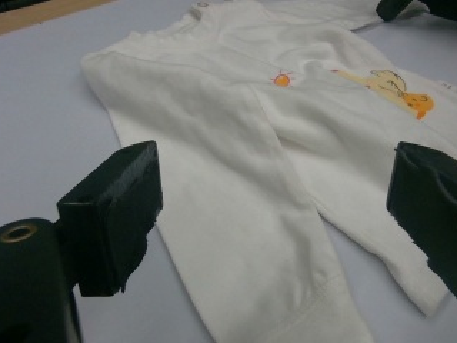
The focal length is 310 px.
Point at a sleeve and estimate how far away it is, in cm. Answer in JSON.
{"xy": [250, 236], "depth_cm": 18.0}
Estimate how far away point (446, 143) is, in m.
0.220
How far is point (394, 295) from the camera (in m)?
0.165
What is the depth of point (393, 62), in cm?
34.5
